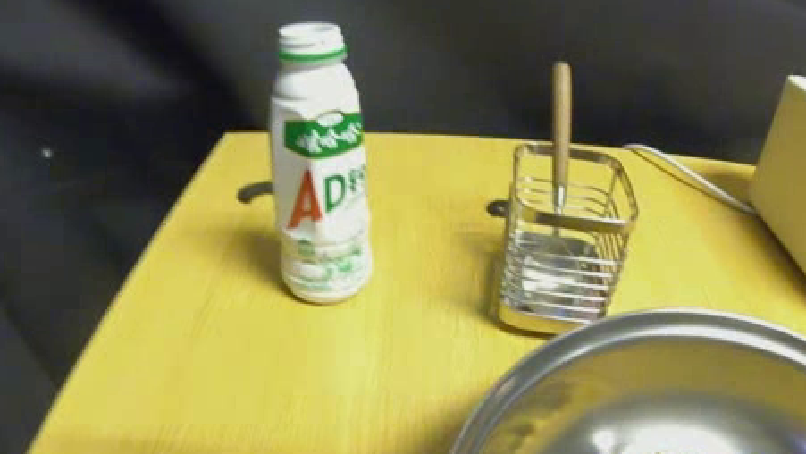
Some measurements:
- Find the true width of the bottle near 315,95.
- approximately 52 millimetres
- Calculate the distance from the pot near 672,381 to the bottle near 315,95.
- approximately 257 millimetres
